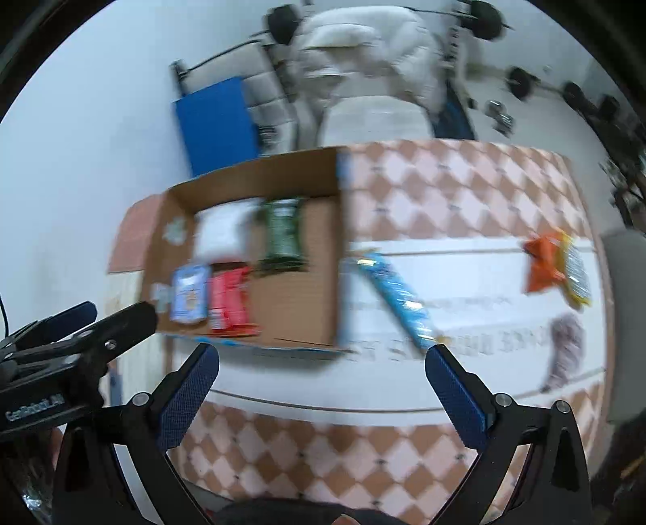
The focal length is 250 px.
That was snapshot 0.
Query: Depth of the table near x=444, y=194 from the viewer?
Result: ~348 mm
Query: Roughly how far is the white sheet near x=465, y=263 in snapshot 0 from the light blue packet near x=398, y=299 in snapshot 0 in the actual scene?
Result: ~118 mm
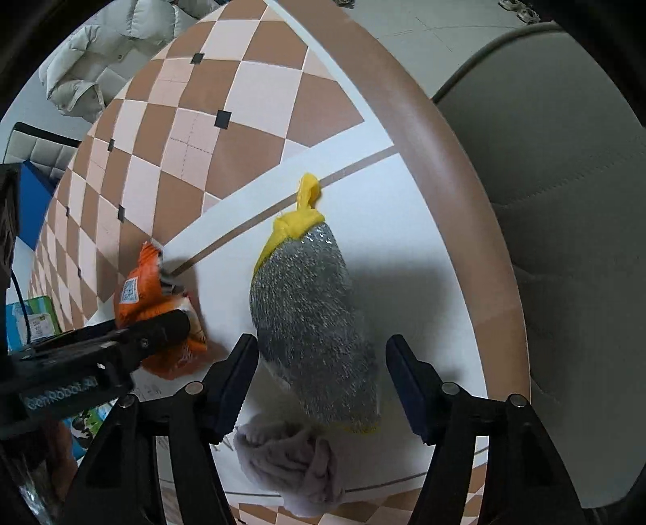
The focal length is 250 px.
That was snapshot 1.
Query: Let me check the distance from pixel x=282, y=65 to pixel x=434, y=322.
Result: ~160 mm
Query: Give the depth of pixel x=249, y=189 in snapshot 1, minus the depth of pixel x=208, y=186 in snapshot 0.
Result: -247 mm
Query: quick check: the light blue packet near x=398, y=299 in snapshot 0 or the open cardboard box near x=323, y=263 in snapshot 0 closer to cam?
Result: the light blue packet
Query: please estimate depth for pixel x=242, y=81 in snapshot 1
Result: ~106 mm
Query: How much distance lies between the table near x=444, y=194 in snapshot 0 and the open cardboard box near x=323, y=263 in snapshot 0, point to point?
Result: ~222 mm
